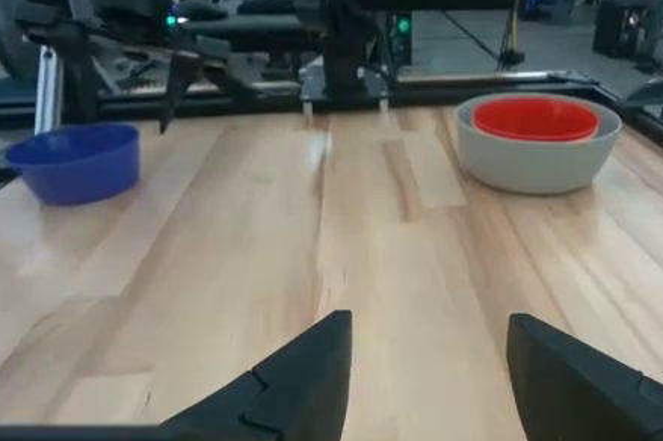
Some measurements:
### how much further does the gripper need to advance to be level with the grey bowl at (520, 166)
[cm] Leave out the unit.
34.8

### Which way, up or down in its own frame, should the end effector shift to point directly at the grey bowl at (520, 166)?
down

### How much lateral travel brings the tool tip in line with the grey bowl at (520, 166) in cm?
right 10.4

